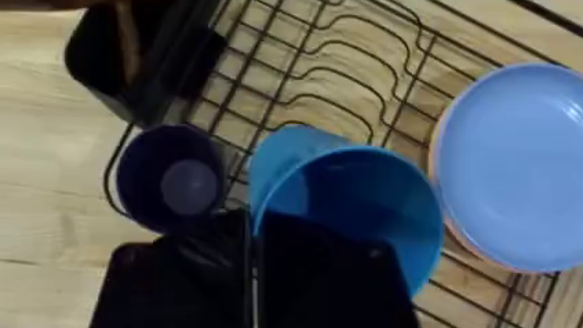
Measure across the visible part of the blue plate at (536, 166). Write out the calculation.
True span ≈ 17.8 cm
Opposite edges: (519, 64), (553, 270)
Span in the image = √((553 − 519)² + (270 − 64)²) = 209 px
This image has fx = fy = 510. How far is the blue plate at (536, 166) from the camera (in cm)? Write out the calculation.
Distance from the camera = focal length × true span ÷ span in the image = 510 × 17.8 ÷ 209 = 43.4 cm
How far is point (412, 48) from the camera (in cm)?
49.3
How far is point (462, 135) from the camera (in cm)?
44.5
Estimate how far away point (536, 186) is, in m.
0.451
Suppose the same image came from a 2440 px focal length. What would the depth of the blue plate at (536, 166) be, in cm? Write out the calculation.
Distance from the camera = focal length × true span ÷ span in the image = 2440 × 17.8 ÷ 209 = 207.8 cm
